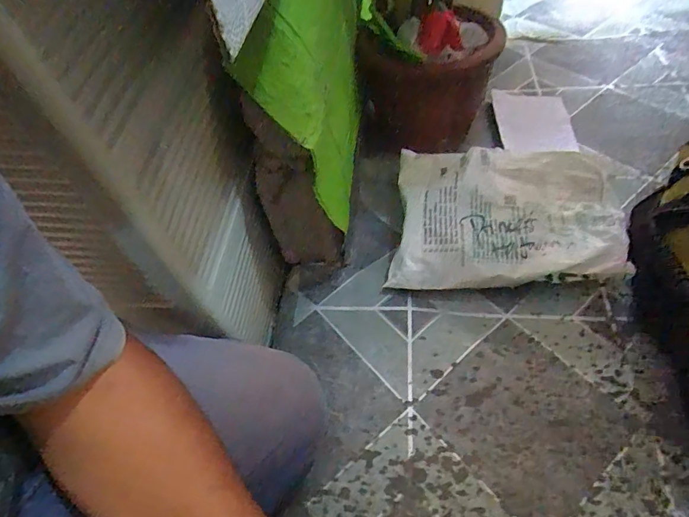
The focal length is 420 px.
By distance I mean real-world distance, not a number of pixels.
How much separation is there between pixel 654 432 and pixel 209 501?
48.8 cm

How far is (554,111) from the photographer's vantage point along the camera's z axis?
2.856 feet

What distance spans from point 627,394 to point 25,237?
24.35 inches

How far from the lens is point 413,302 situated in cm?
60.3

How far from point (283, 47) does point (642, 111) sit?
2.634 ft

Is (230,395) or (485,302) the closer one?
(230,395)

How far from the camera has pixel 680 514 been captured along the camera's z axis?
1.438 ft

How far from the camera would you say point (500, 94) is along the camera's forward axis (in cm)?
91.4

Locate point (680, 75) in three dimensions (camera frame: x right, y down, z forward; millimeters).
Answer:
(722, -393, 913)

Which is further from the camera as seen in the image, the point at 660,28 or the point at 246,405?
the point at 660,28

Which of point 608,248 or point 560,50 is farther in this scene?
point 560,50

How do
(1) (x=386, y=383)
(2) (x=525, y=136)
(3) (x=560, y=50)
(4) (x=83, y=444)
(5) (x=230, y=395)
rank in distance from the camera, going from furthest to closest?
(3) (x=560, y=50)
(2) (x=525, y=136)
(1) (x=386, y=383)
(5) (x=230, y=395)
(4) (x=83, y=444)

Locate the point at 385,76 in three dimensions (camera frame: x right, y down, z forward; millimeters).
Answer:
(77, -338, 790)

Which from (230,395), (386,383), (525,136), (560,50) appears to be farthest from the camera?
(560,50)

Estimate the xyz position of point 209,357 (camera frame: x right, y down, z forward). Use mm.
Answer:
(-132, 97, 416)

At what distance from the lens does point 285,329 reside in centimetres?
61.3

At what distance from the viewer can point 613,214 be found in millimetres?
590

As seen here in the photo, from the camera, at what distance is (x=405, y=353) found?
564mm

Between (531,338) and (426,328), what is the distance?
14.0cm

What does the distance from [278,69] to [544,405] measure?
486 millimetres

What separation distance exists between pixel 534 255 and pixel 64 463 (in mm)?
555

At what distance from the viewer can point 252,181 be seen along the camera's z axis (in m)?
0.536

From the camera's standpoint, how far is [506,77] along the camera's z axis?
1.024 m
